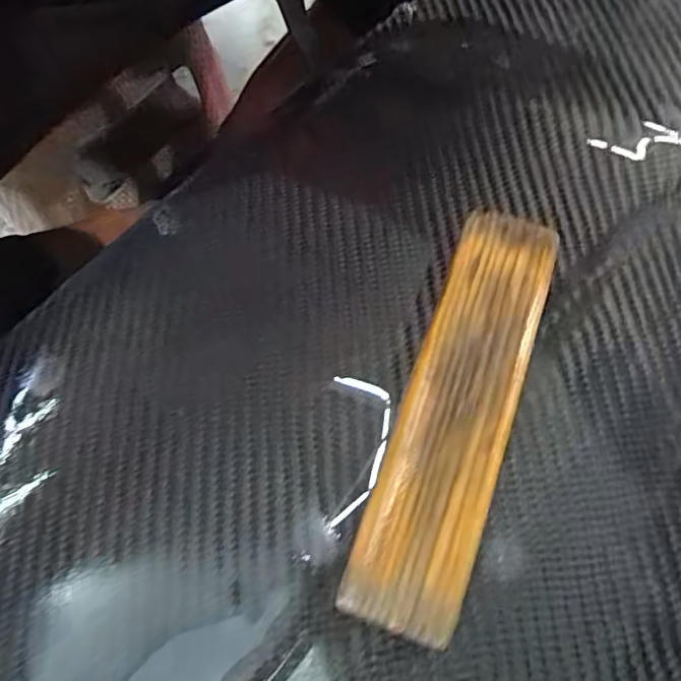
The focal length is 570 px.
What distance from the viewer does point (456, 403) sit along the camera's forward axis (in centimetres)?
19.2

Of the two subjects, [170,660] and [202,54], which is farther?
[202,54]

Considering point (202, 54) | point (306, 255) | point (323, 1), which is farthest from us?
point (202, 54)

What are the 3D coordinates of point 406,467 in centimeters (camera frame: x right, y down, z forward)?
(2.1, 4.1, 18.5)

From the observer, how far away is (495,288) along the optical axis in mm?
210

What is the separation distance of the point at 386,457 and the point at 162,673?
0.10 meters

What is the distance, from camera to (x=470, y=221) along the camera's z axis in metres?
0.22

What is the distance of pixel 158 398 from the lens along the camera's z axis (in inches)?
11.52

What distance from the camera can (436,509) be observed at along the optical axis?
0.590ft

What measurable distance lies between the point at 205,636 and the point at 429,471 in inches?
3.46

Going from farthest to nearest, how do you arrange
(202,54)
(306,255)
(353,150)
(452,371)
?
(202,54), (353,150), (306,255), (452,371)

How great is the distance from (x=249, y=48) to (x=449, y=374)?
66.0 cm

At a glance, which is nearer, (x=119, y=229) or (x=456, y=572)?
(x=456, y=572)

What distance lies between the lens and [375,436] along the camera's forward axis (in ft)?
0.96

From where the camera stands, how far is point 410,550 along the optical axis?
0.574ft

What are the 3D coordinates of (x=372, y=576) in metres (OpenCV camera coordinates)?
(0.010, 0.072, 0.172)

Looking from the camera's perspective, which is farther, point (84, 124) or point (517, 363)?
point (84, 124)

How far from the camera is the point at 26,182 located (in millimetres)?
494

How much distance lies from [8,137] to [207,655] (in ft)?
1.15

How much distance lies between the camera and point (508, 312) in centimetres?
20.6

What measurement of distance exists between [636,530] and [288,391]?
0.19 meters

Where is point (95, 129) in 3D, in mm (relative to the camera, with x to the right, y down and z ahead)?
(-211, -181, 486)

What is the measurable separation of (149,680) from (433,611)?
8.9 centimetres
